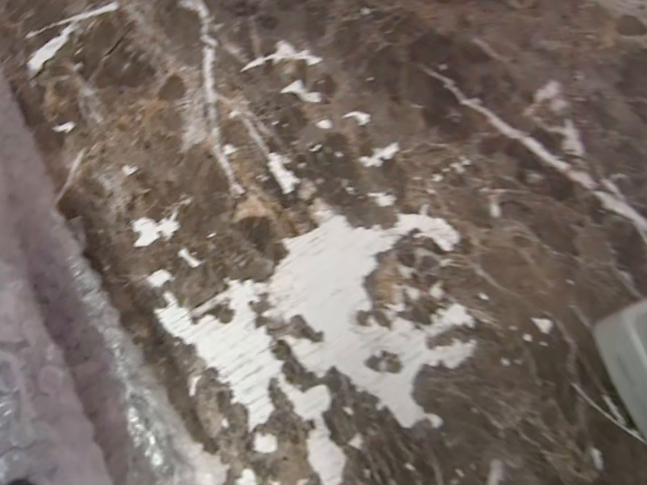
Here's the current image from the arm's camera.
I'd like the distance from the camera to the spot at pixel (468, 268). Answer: I'd estimate 25.1 cm.
